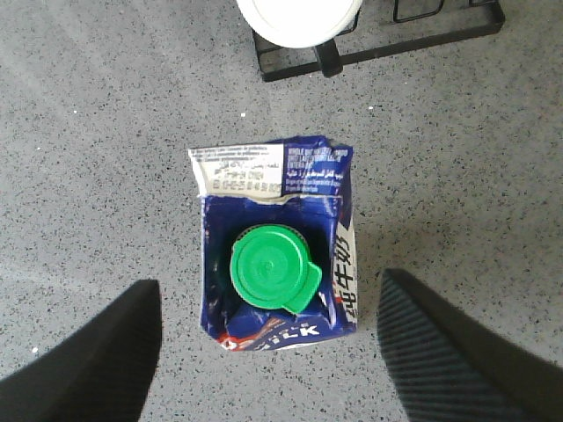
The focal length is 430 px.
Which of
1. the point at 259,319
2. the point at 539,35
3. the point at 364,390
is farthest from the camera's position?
the point at 539,35

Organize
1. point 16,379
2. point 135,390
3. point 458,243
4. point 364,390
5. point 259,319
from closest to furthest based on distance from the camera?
point 16,379, point 135,390, point 259,319, point 364,390, point 458,243

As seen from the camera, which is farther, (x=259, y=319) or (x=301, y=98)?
(x=301, y=98)

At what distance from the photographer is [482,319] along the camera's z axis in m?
0.328

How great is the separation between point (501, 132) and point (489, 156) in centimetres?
2.6

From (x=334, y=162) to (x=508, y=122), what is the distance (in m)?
0.283

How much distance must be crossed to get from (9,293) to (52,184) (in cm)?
10.2

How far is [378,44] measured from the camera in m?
0.412

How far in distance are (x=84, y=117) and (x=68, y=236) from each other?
0.393 feet

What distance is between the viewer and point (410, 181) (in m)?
0.370

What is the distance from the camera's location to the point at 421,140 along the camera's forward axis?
1.249 feet

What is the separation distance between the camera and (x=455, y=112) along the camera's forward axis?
386mm

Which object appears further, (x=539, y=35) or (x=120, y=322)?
(x=539, y=35)

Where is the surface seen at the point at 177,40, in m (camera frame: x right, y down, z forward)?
(-0.107, -0.156, 0.445)

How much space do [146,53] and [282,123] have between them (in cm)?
16.5

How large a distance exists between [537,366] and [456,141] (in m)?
0.333

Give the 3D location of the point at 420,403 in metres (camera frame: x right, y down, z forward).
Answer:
(0.028, 0.044, 0.089)

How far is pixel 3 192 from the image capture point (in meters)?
0.408

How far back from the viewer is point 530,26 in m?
0.406

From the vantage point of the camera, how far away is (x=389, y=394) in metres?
0.318

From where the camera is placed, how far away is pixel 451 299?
13.20 inches

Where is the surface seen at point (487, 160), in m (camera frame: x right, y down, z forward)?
(0.175, -0.026, 0.368)
